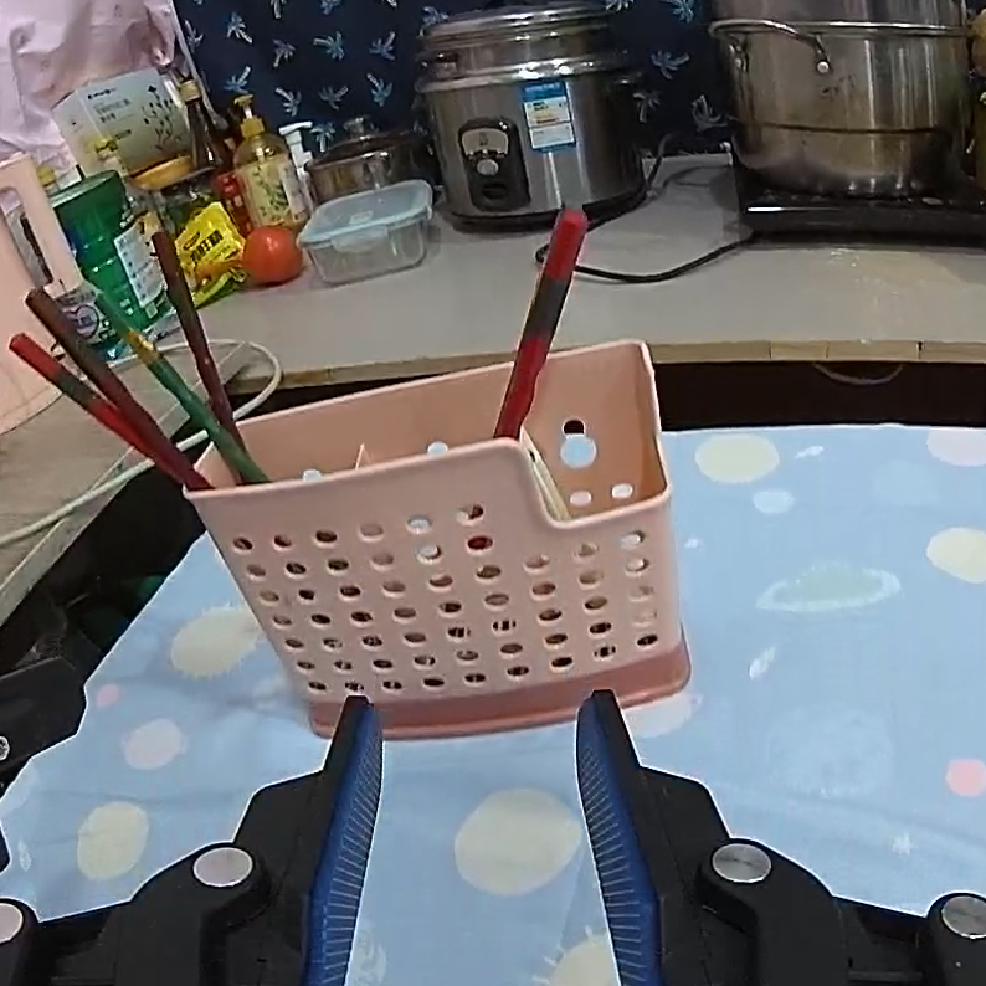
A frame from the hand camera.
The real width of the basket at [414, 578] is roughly 179 mm.
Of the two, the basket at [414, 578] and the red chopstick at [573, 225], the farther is the basket.
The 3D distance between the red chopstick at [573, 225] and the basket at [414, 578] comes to 146 mm.
